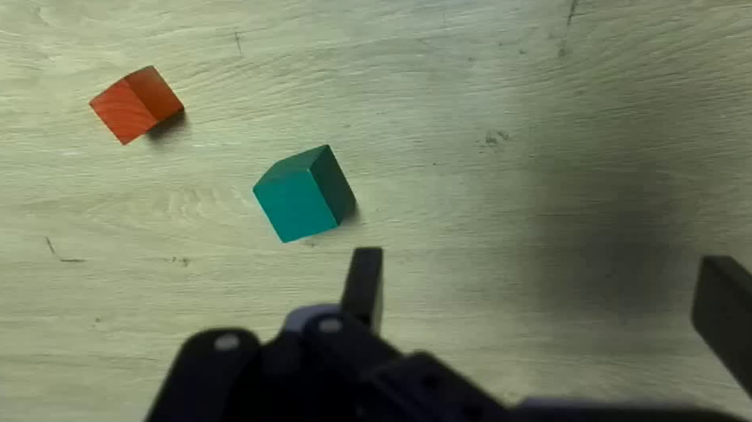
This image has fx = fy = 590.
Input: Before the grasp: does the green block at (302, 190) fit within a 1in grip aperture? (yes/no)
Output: No.
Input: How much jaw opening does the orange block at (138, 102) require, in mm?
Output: I'd say 52mm.
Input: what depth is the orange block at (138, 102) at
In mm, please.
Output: Its depth is about 419mm.
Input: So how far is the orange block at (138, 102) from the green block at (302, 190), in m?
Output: Somewhere around 0.132m.
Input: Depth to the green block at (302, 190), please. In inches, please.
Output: 16.5in, roughly.
